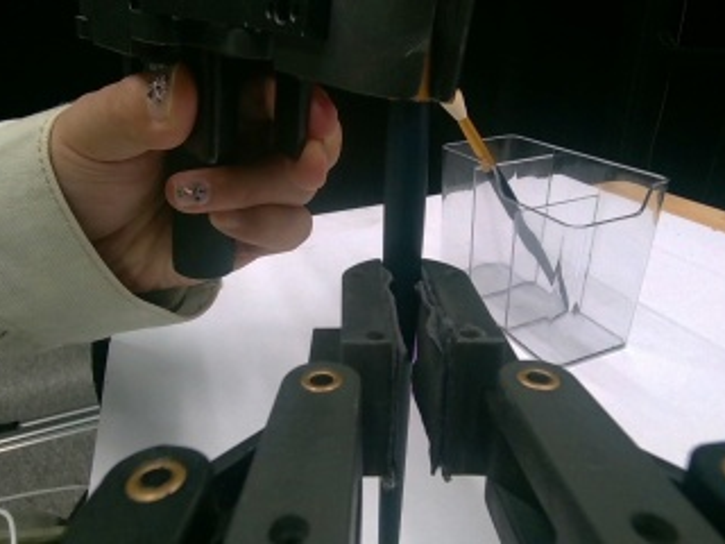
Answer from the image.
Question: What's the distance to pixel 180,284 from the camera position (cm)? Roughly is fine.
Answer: 23 cm

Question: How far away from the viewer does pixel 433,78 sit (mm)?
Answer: 86 mm

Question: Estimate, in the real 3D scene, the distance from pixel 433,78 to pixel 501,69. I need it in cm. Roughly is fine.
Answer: 131 cm

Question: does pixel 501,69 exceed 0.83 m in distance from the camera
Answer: yes

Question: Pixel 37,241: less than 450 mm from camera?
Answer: yes

